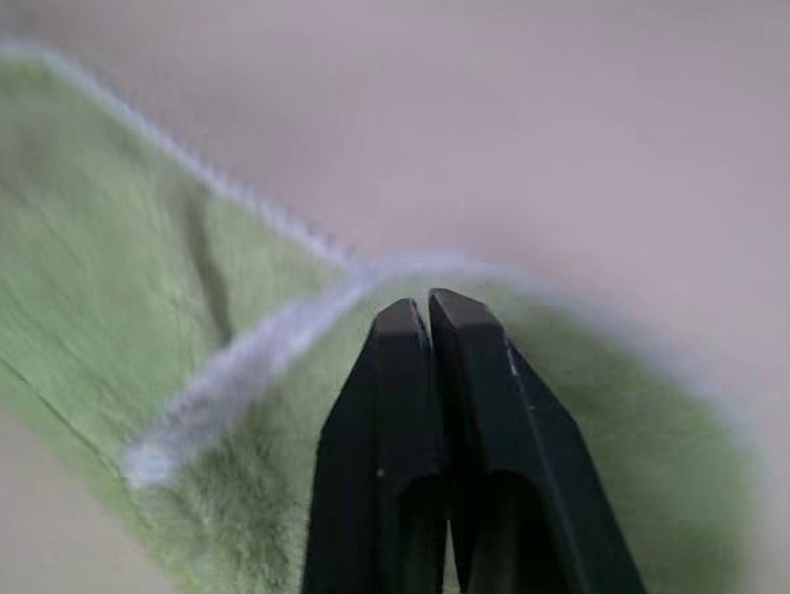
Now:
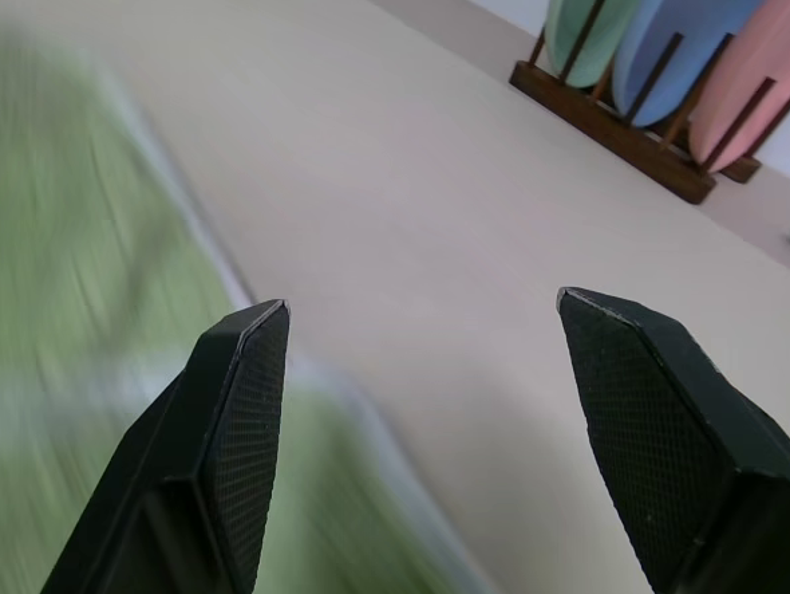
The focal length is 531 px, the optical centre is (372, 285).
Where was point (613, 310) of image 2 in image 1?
on the gripper
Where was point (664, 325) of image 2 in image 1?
on the gripper
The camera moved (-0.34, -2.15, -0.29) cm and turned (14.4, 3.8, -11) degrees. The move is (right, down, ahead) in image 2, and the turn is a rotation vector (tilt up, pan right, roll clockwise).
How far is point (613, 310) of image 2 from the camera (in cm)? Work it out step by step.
Same point in image 1: it moves with the camera, so can't triangulate
Depth ≈ 8.3 cm
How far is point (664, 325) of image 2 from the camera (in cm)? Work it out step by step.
Same point in image 1: it moves with the camera, so can't triangulate
Depth ≈ 7.6 cm
